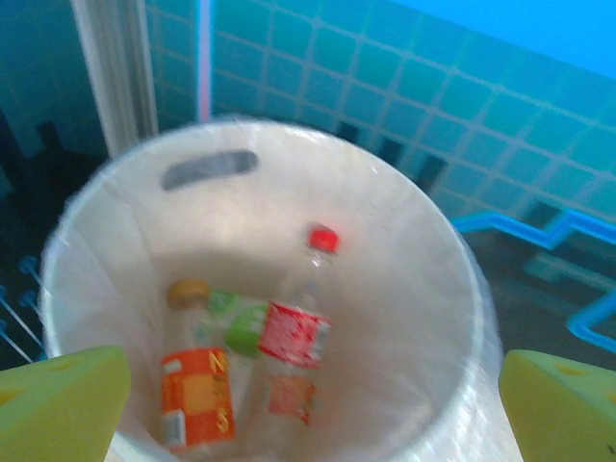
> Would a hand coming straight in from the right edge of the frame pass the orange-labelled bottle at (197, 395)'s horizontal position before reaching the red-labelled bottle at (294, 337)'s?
no
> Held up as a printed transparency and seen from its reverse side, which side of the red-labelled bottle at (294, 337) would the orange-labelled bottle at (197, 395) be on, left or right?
right
